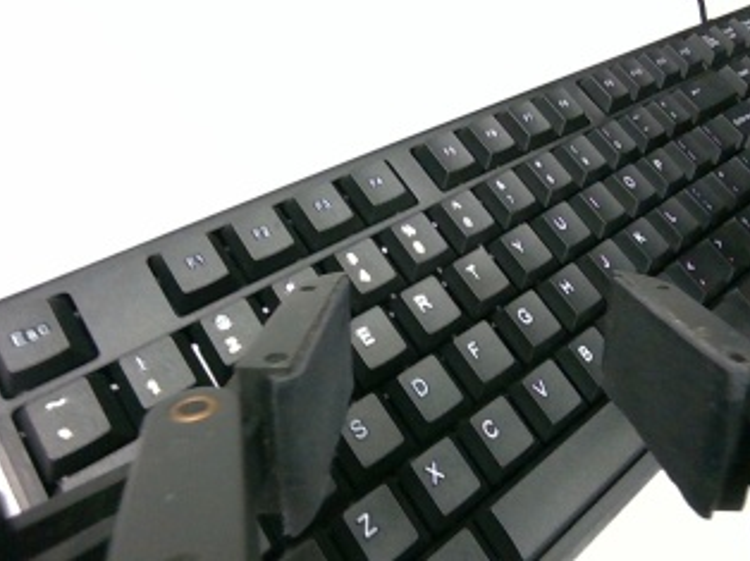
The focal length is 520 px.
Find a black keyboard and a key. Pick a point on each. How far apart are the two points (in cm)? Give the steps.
Black keyboard: at (624, 170), depth: about 19.0 cm
Key: at (34, 340), depth: about 11.6 cm
Offset across the image: about 16.8 cm
Depth offset = 19.0 - 11.6 = 7.4 cm
Straight-line distance = sqrt(offset across the image^2 + depth offset^2) = sqrt(16.8^2 + 7.4^2) = 18.4 cm
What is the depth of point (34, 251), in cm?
14.6
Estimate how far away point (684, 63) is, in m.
0.233
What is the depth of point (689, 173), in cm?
20.0
